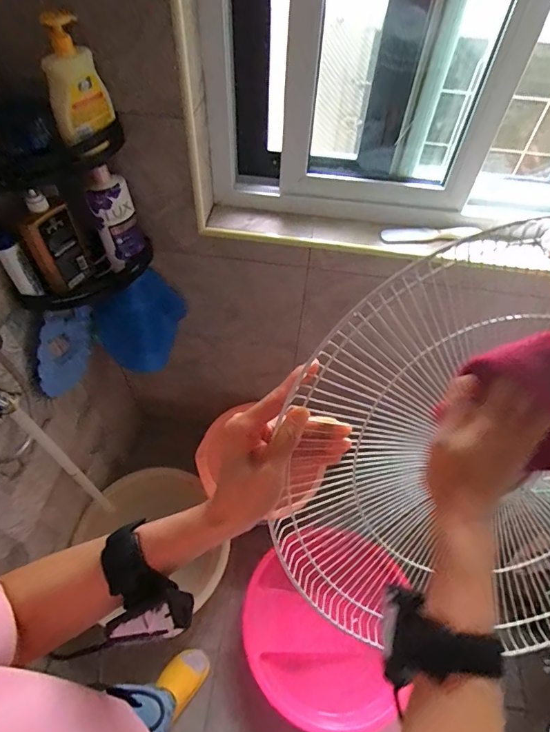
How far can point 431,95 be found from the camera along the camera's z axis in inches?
31.71

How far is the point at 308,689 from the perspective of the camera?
1.081 meters

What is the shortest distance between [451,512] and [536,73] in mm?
1162

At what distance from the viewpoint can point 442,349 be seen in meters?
0.352

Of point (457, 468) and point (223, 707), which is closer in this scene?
point (457, 468)

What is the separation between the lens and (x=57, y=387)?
3.148 feet

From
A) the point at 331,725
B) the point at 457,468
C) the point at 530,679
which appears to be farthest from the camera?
the point at 530,679

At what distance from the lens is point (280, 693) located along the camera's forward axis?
108.0cm

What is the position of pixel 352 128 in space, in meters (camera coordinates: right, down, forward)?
(0.217, -0.663, 1.158)

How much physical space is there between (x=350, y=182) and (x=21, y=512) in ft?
3.487

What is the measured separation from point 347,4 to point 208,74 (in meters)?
0.447

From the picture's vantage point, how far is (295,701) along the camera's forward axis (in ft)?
3.509

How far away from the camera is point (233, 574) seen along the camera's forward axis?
1286mm

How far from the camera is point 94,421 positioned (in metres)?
1.332

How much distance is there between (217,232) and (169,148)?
0.188 meters

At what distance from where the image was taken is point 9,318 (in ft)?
2.764

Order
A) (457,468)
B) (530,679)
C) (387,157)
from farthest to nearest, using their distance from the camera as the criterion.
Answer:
(530,679)
(387,157)
(457,468)

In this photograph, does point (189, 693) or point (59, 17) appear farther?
point (189, 693)

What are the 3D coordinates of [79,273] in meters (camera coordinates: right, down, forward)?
(-0.435, -0.206, 0.913)

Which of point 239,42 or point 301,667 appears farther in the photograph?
point 301,667

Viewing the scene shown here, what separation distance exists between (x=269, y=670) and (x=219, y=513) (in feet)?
3.410

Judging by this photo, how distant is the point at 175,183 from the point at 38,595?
0.790 m

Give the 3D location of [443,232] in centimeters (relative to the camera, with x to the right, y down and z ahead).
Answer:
(39.3, -31.2, 97.1)
